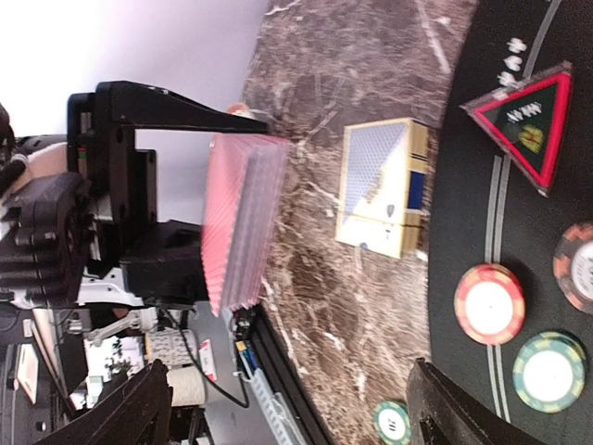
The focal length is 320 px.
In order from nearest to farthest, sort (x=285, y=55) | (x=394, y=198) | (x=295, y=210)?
(x=394, y=198) < (x=295, y=210) < (x=285, y=55)

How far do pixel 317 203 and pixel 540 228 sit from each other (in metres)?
0.21

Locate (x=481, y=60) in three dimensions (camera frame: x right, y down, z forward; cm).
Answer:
(11.6, -9.8, 14.9)

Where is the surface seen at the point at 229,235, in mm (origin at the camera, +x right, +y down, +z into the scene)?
(-20, 4, 105)

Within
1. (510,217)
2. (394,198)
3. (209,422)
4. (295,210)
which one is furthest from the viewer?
(209,422)

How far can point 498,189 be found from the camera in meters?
0.15

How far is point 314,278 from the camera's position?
305 millimetres

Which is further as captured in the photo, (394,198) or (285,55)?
(285,55)

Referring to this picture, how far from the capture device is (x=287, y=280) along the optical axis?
1.154ft

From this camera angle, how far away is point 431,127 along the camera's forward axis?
0.19m

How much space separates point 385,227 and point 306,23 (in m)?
0.27

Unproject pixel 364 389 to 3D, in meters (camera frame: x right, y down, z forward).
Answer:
(0.064, 0.139, 0.235)

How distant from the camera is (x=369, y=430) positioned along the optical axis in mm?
225

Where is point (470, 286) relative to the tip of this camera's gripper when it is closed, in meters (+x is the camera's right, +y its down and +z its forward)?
(0.098, -0.017, 0.056)

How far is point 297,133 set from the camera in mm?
338

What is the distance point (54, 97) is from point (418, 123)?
1.736 feet

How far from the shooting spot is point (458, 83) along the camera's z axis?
16.6 centimetres

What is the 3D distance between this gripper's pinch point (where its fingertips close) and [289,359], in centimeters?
27.0

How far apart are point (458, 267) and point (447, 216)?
32 mm

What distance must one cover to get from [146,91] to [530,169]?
19.1 centimetres

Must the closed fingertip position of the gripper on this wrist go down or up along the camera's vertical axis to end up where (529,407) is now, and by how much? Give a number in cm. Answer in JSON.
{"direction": "down", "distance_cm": 4.8}

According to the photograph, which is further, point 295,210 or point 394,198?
point 295,210

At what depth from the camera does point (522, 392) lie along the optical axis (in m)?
0.12

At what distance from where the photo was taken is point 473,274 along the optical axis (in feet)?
0.49

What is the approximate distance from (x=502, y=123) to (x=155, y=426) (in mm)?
206

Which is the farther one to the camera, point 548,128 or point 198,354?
point 198,354

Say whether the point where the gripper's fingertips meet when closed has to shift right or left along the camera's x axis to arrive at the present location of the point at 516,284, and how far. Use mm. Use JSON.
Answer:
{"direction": "right", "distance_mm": 114}
